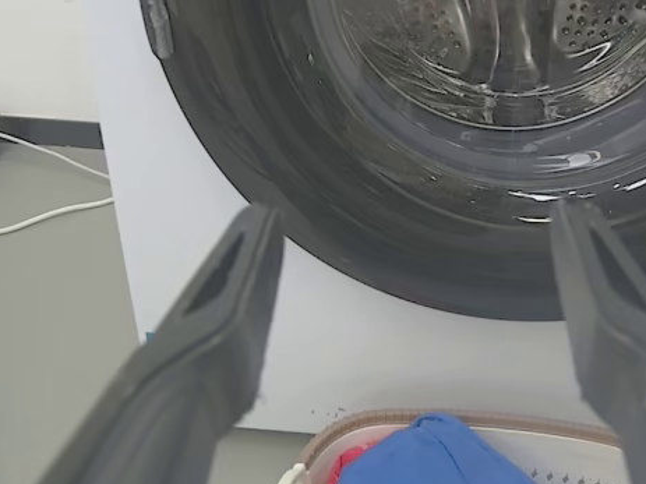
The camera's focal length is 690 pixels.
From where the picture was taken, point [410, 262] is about 504 mm away.
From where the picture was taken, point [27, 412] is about 788 mm away.
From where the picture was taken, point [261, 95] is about 461 mm away.
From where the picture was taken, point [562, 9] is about 457 mm away.
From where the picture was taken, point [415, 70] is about 498 mm away.
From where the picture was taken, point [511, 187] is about 491 mm away.
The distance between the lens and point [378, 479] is 515 mm.
